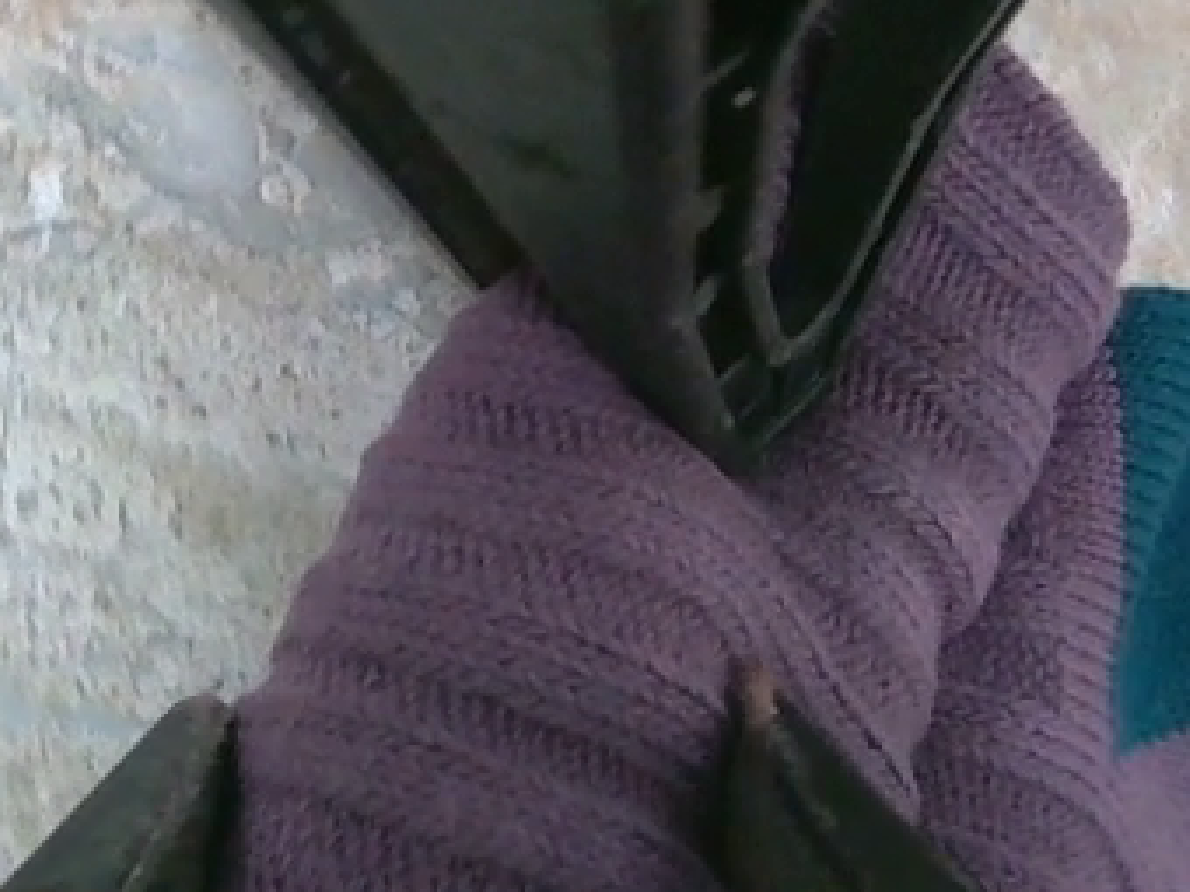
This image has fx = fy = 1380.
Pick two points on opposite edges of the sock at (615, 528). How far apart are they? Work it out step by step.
Actual size ≈ 4.5 cm
Endpoints: (400, 418), (932, 691)
Apparent size = √((932 − 400)² + (691 − 418)²) = 598 px
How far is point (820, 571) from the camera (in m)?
0.10
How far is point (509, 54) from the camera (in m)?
0.05
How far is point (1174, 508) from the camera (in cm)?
13.1
